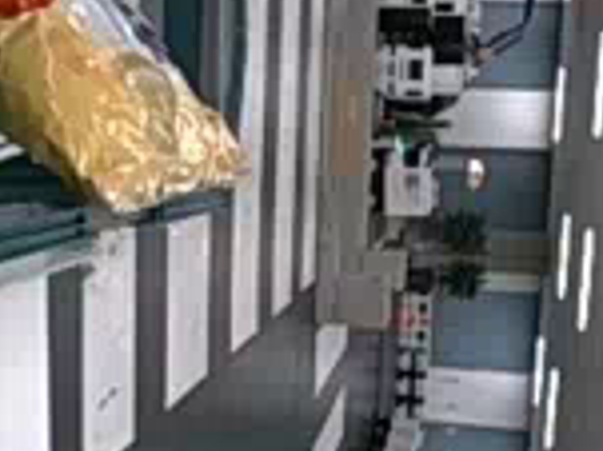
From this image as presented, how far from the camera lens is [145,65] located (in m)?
0.35

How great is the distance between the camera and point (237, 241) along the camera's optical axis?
13.830 feet

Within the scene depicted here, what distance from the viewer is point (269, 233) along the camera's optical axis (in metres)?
4.89

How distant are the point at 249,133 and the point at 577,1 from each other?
9.51 metres

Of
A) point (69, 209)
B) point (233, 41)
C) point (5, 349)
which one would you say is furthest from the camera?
point (5, 349)

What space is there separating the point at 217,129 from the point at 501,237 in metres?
13.52

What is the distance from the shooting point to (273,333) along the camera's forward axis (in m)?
5.13

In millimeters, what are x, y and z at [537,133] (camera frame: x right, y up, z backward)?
(3561, 1387, -13411)

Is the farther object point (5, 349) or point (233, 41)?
point (5, 349)

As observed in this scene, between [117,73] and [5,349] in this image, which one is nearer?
[117,73]

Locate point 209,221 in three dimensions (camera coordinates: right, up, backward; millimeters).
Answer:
(-395, 14, -3679)

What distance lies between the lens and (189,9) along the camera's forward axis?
471 mm

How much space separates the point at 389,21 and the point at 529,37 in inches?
200.74

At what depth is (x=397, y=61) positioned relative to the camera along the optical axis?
29.669ft

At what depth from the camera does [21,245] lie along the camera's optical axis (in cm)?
24.2

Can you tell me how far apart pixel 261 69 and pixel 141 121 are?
13.849ft

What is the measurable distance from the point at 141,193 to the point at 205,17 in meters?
0.18

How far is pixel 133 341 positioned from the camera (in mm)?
2860

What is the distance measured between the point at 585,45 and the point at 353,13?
5723 millimetres

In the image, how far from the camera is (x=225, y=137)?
413mm

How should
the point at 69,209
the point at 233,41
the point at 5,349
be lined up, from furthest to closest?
the point at 5,349 > the point at 233,41 > the point at 69,209

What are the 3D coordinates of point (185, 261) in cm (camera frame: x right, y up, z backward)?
(-46.2, -14.4, -341.2)
